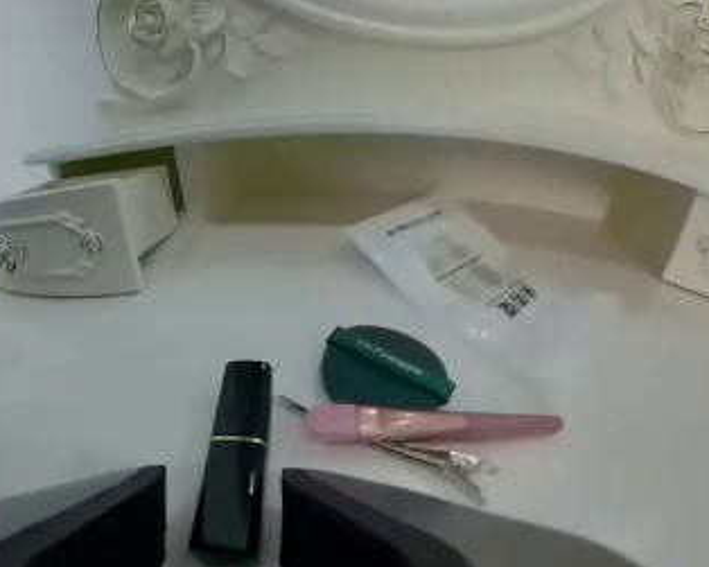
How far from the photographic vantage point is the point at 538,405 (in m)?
0.153

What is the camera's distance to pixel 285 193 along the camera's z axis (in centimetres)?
35.0

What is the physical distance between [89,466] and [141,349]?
0.070m

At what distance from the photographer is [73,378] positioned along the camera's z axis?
13.0 centimetres

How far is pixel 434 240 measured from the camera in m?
0.245

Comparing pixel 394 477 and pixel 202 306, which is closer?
pixel 394 477

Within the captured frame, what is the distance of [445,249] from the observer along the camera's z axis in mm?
242

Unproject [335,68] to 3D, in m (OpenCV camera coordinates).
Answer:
(-0.007, -0.194, 0.290)

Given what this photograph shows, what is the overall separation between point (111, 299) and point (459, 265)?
0.763 ft

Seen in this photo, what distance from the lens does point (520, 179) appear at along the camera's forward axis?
0.333 m

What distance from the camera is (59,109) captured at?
0.323 metres

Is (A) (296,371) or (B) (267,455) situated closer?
(B) (267,455)

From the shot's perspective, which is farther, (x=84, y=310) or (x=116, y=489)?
(x=84, y=310)

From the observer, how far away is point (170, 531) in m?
0.088

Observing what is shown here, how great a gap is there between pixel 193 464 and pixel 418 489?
8.5cm

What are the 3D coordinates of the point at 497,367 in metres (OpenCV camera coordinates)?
(0.071, 0.039, 0.170)

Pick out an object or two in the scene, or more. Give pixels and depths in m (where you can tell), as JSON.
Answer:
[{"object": "black lipstick tube", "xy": [229, 466], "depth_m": 0.097}, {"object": "pink hair clip", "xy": [436, 425], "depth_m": 0.133}, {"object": "clear packet", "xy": [466, 263]}, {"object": "green compact", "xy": [387, 367], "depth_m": 0.151}]

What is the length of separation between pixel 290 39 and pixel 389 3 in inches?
3.62
